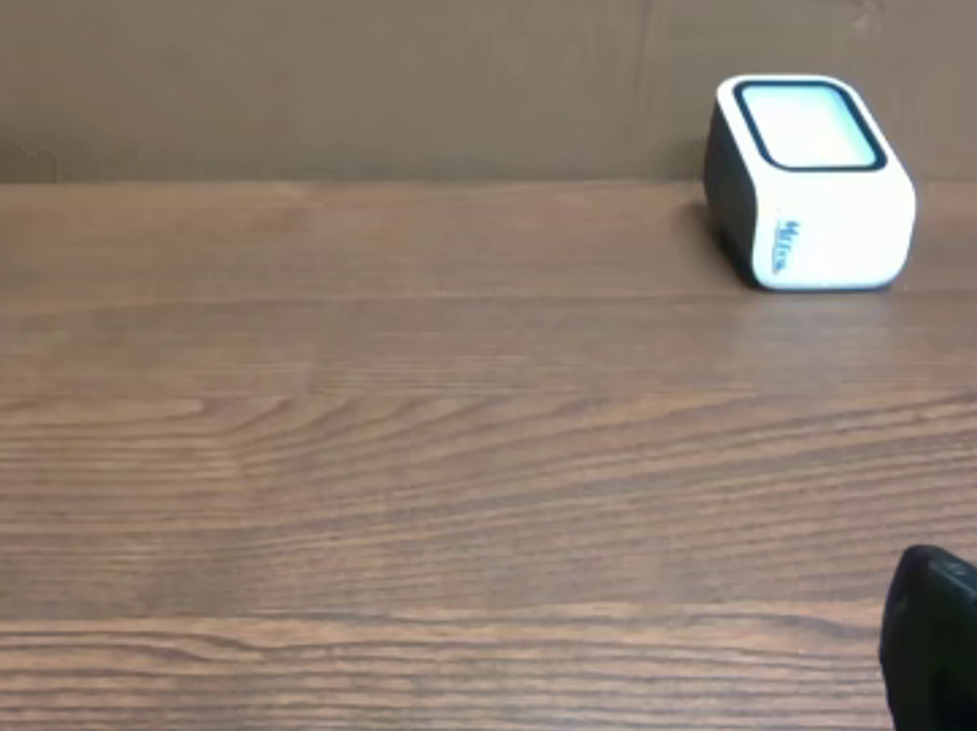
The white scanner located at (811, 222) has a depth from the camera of 46.4 cm.
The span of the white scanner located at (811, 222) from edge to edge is 11.1 cm.
